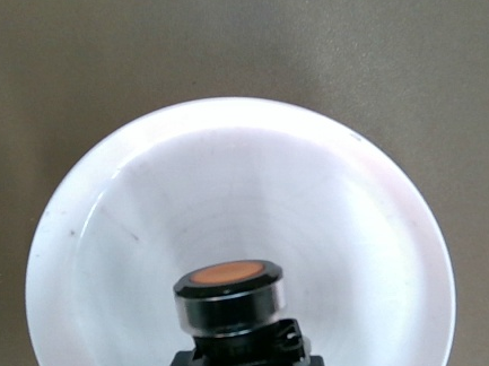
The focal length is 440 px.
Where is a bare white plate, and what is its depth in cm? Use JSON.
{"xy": [212, 180], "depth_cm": 18.9}
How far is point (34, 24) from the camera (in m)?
0.184
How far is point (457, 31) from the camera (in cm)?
18.2
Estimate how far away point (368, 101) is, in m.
0.188
